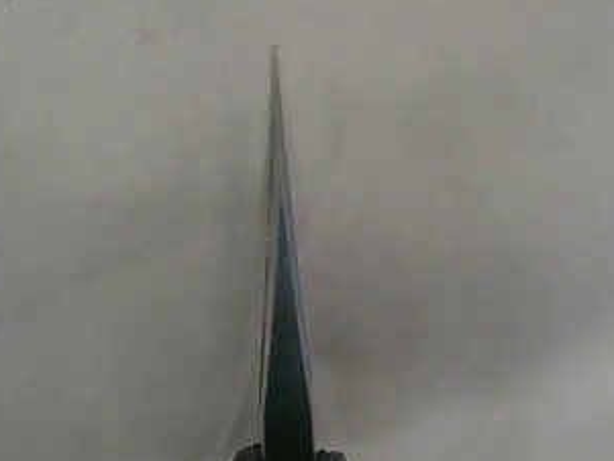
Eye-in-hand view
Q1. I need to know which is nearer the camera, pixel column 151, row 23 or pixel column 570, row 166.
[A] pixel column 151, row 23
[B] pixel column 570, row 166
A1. A

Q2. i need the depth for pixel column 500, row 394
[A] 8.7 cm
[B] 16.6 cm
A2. B

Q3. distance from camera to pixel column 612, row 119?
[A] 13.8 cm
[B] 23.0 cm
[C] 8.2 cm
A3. A

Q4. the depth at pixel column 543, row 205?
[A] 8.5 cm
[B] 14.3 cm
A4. B

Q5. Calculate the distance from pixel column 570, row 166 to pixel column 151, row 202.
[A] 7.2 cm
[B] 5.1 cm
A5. A

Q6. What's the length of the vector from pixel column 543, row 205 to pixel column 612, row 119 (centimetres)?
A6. 1.9 cm

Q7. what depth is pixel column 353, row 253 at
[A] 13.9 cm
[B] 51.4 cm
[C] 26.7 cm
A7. A

